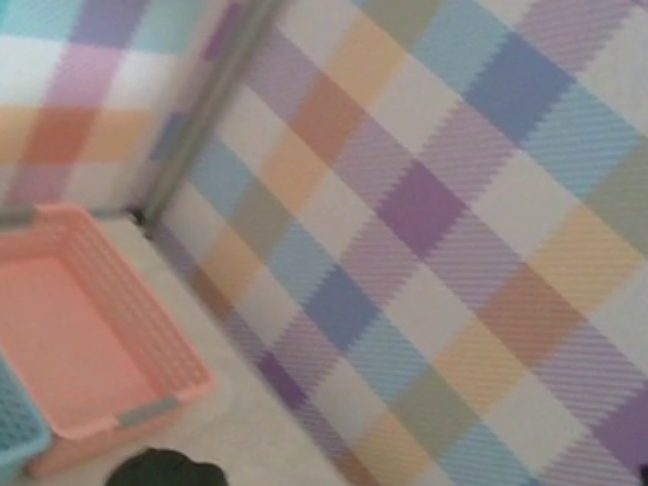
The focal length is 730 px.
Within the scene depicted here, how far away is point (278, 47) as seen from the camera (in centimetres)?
97.8

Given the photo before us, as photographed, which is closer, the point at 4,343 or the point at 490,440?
the point at 4,343

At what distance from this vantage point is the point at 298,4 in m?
0.95

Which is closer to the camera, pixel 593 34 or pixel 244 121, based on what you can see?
pixel 593 34

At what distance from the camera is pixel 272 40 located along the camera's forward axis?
98.2 centimetres

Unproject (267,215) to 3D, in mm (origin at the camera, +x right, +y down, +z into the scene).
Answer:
(-80, -38, 1017)

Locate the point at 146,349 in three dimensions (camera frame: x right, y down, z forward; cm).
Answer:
(-20.7, 12.3, 83.2)

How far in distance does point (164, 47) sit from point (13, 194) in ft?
0.88

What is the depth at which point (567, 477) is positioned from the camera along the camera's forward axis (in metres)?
0.82

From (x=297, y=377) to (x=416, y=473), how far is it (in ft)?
0.68

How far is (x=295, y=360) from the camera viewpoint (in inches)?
39.87

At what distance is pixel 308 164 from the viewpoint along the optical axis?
97.0 cm

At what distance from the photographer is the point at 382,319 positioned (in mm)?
929

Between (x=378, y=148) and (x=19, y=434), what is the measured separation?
0.53m

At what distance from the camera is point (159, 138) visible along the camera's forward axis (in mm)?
1039

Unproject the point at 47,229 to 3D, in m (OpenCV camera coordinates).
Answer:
(-0.332, -0.016, 0.855)

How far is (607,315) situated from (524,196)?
0.15m

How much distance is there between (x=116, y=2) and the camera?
2.664 feet

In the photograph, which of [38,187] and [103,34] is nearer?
[103,34]

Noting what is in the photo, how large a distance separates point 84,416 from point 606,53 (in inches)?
25.53

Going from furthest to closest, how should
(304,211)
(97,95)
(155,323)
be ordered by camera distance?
(304,211) → (97,95) → (155,323)

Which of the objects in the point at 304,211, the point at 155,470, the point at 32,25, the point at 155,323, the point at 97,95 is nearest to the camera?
the point at 155,470

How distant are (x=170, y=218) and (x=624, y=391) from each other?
0.68 m
